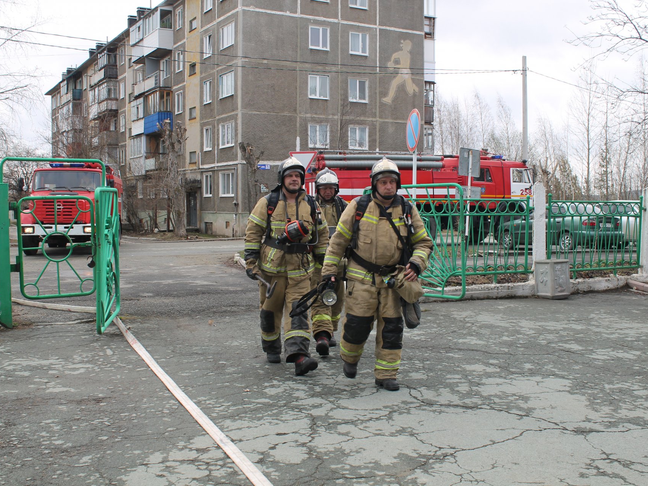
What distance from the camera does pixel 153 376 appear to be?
5.19 m

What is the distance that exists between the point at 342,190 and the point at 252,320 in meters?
15.0

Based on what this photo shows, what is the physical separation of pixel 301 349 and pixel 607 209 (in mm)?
7589

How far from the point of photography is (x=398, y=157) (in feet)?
78.1

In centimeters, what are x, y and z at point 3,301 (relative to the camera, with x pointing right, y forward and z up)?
(-360, 694, -66)

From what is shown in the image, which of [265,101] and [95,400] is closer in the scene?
[95,400]

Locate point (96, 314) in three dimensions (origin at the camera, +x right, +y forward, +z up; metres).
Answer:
(-2.75, 7.46, -0.86)

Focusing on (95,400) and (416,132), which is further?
(416,132)

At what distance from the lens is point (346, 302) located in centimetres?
498

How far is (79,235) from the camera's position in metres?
14.2

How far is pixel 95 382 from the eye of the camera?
4.97 m

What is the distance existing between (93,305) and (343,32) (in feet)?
94.2

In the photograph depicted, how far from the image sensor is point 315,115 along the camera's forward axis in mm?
33849

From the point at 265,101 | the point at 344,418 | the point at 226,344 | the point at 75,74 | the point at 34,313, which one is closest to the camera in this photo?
the point at 344,418

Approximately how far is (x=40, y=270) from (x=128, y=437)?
34.4 ft

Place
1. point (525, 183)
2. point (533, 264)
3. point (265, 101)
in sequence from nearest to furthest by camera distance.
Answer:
point (533, 264), point (525, 183), point (265, 101)

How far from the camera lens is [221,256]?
58.3 ft

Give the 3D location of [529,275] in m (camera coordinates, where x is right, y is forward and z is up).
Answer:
(3.45, 10.32, -0.54)

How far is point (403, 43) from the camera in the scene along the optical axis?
1410 inches

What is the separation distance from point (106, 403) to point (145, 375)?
0.76m

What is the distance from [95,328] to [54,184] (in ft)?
41.7

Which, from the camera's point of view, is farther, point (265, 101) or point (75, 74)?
point (75, 74)

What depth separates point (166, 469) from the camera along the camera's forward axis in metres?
3.32
